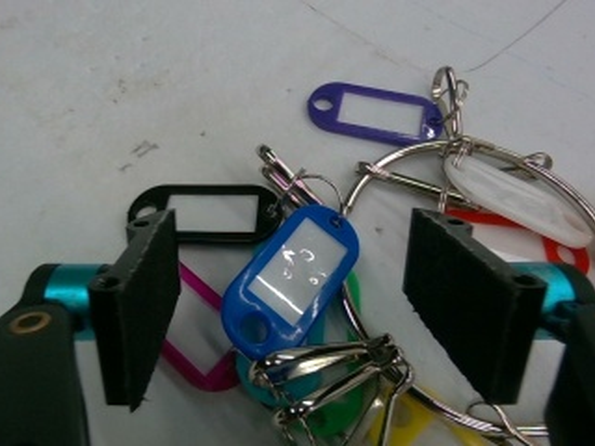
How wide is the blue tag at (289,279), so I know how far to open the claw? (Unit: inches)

0.8 in

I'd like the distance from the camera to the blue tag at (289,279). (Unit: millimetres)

100 mm

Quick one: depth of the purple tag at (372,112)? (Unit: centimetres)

14.4 cm

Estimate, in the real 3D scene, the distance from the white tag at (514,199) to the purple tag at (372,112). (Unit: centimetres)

5.4 cm

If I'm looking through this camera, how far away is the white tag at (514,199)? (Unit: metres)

0.121 m

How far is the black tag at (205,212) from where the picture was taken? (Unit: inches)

4.8 in

